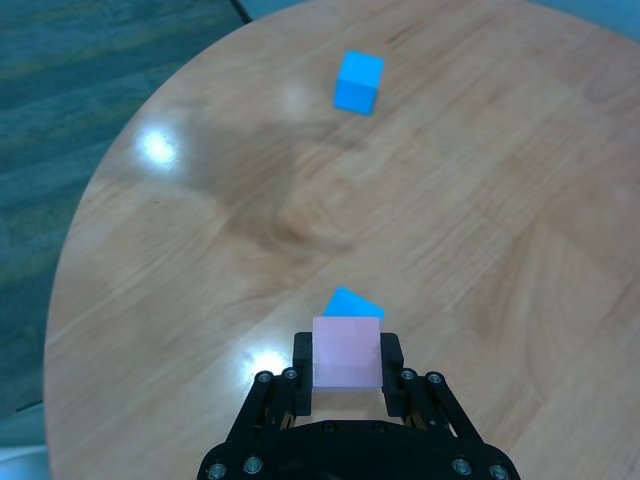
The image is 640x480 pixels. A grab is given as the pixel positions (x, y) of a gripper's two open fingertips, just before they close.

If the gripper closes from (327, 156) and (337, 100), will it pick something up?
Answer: No

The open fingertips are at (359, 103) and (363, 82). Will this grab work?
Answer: No

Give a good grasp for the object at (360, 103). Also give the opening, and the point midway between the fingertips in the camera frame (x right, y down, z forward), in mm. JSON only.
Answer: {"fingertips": [[324, 83], [388, 99]], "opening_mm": 52, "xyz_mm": [29, -120, 313]}

